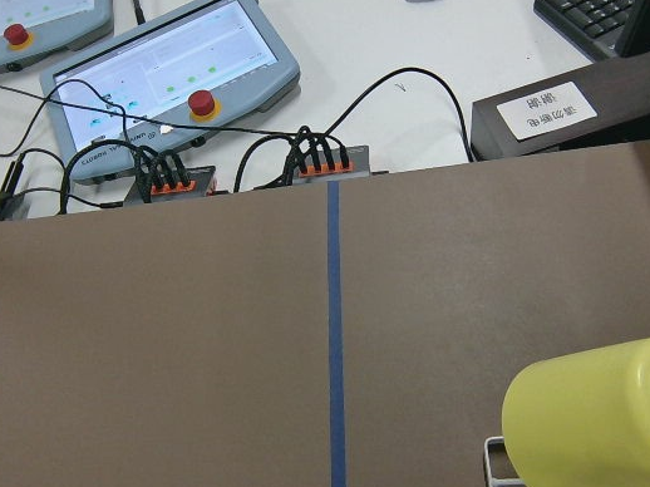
**How far does the spot at <5, 144> lie from the point of view of this shot? A rough figure will do.**
77cm

**From where the camera sits, does the spot at <380, 252> lie nearer than the spot at <314, 63>?**
yep

**Compare the depth of the spot at <501, 3> and the spot at <646, 20>. Which is farther?**
the spot at <501, 3>

**Between the spot at <380, 252> and the spot at <314, 63>, what's the distance? A rough figure will do.**
37cm

